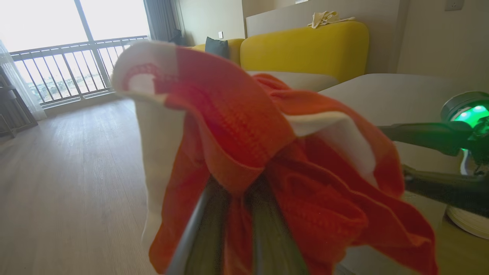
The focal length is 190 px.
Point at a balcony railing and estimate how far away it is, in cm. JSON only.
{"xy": [65, 71], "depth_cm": 262.8}
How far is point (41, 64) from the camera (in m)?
2.438
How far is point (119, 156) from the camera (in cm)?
127.2
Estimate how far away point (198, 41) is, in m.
2.870
